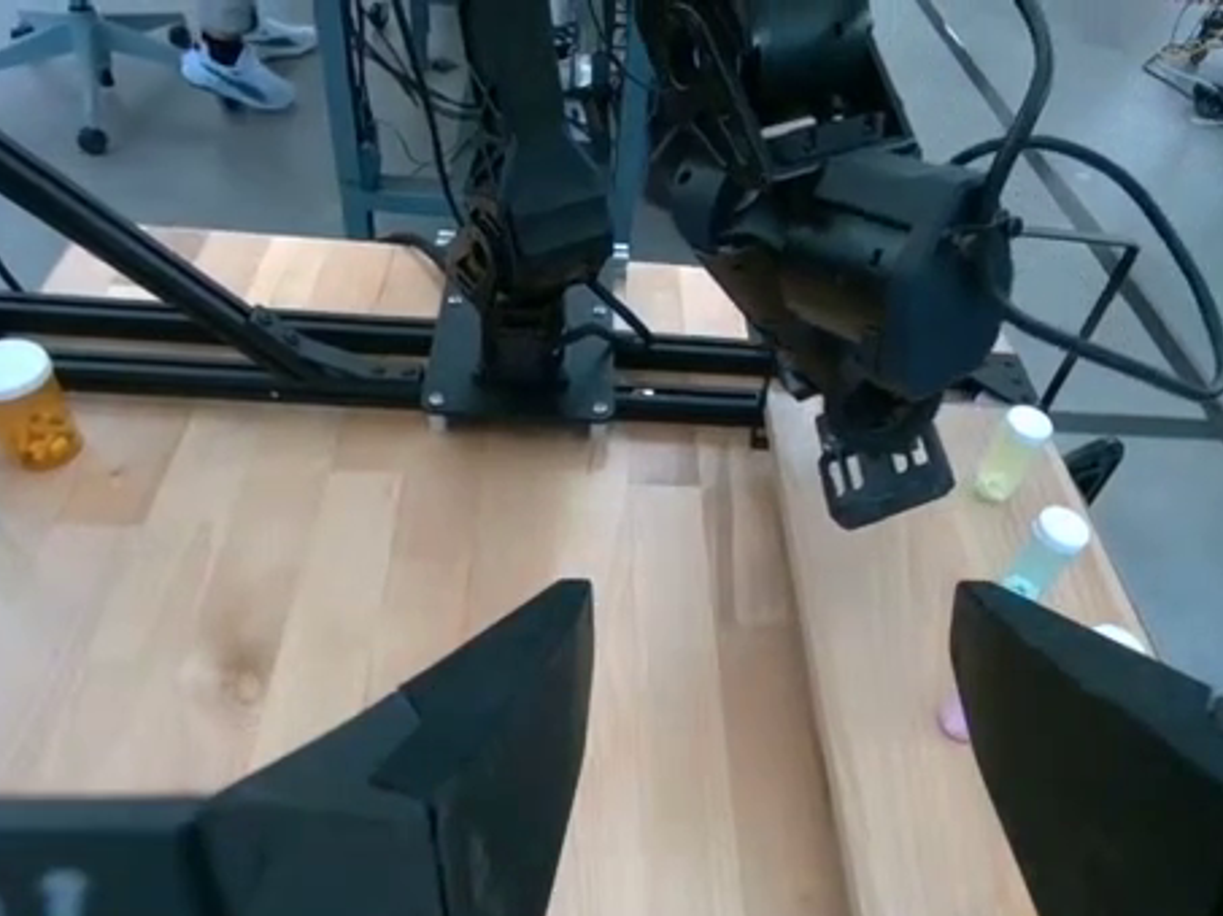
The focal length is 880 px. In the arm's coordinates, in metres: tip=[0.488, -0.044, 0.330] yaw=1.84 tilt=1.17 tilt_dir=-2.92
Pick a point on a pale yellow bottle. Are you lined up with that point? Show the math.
Pale yellow bottle: at (1024, 430)
Going straight down, the gripper lands: below the picture
Gap right in the picture ≈ 0.210 m
Gap up in the picture ≈ 0.317 m
Picture right, in the arm's axes = (cos(yaw), sin(yaw)) = (cos(1.84), sin(1.84)) = (-0.266, 0.964)
Picture up, in the arm's axes = (-sin(yaw), cos(yaw)) = (-0.964, -0.266)
Move = gap right × picture right + gap up × picture up = 0.210 × (-0.266, 0.964) + 0.317 × (-0.964, -0.266) = (-0.361, 0.118) m
Goal = tip + move = (0.488, -0.044) + (-0.361, 0.118) = (0.127, 0.074) m
Distance to move = √((-0.361)² + 0.118²) = 0.380 m
Lined up (within 0.02 m)? 0.380 ≥ 0.02, so no
